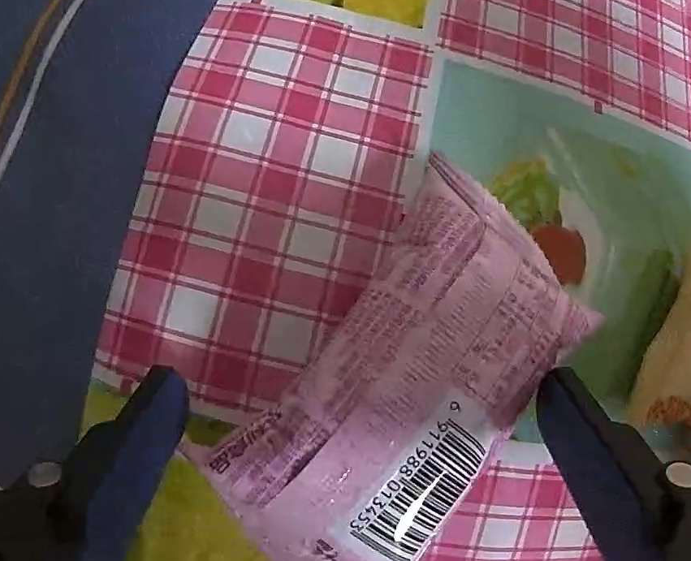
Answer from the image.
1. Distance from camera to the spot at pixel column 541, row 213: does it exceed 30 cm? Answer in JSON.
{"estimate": false}
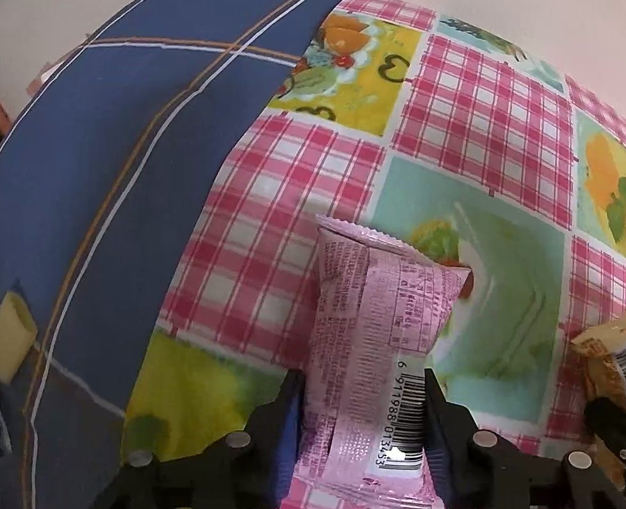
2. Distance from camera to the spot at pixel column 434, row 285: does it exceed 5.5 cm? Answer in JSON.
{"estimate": true}
